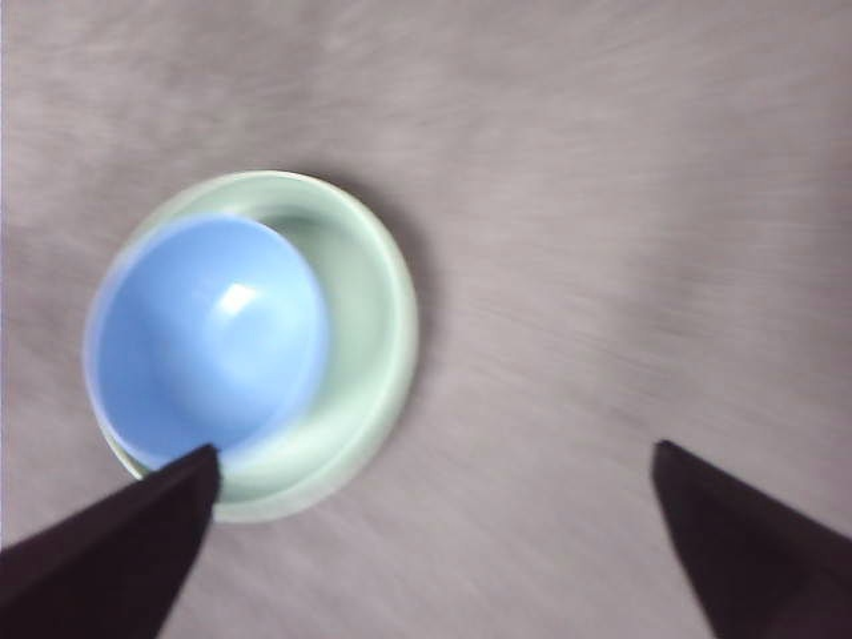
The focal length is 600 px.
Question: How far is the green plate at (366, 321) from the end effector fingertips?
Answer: 22.4 cm

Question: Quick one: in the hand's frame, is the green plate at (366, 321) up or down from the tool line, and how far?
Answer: 5.3 cm down

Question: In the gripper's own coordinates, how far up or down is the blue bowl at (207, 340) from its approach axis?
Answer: 6.9 cm down

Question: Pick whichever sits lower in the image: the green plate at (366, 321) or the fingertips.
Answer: the fingertips

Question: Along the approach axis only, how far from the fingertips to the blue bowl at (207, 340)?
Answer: 22.3 cm

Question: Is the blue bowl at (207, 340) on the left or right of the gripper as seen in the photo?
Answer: left

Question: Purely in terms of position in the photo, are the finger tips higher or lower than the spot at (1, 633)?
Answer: higher

